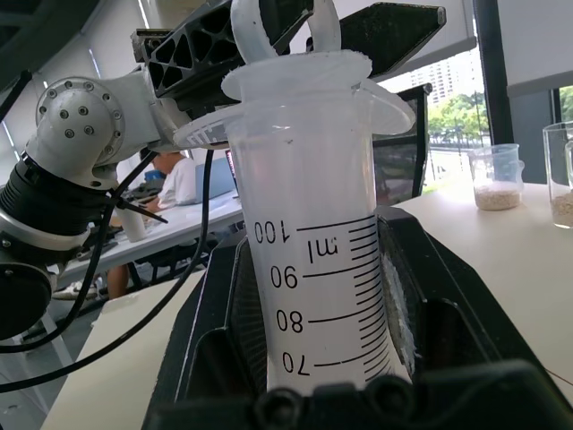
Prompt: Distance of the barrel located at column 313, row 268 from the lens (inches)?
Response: About 3.0 in

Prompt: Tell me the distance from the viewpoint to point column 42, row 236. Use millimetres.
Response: About 229 mm

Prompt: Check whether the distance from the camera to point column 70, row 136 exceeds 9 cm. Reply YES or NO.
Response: YES

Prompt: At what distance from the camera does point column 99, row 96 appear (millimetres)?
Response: About 197 mm

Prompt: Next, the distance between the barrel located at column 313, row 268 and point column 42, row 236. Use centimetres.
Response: About 22.4 cm

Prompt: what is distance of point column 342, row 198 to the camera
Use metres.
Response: About 0.076 m

